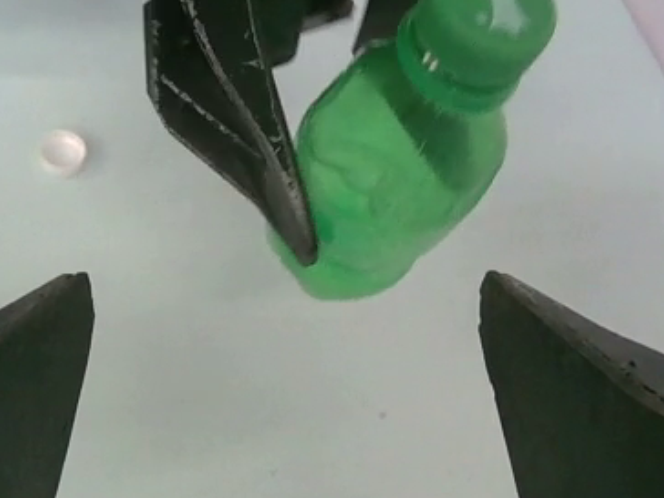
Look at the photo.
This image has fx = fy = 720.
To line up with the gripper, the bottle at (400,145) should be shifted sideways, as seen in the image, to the left.
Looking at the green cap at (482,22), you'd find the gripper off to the left in this shot.
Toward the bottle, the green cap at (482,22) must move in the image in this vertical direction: down.
